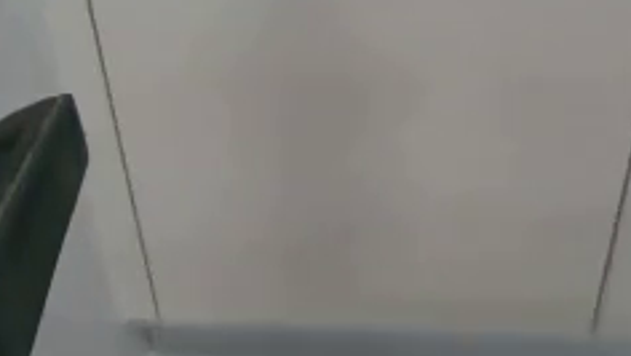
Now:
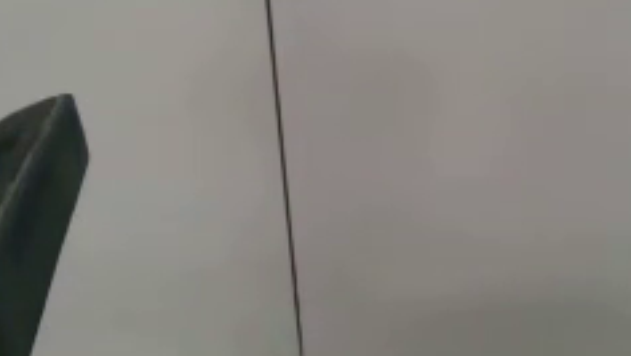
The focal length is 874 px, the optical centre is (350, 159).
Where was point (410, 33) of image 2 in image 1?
out of view
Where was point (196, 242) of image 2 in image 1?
[530, 200]
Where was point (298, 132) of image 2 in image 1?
out of view
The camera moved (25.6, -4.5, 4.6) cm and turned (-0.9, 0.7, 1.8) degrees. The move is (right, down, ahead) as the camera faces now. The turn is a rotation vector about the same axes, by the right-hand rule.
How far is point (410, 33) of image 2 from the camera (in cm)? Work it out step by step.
In image 1: out of view, so can't triangulate
Estimated depth ≈ 55.2 cm
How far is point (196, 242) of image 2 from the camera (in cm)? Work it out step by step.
In image 1: (530, 200)
Lens distortion: small
With the camera's turn undone = (530, 200) rotated by (0.9, -0.7, -1.8) degrees = (520, 181)
Disparity in x = 520 - 196 = 324 px
Pixels from centre = 520 - 350 = 170 px
Depth = (focal length * move right - pixels from centre * move ahead) / disparity = (874 * 25.6 - 170 * 4.6) / 324 = (22374.4 - 782) / 324 = 21592.4 / 324 = 66.6 cm
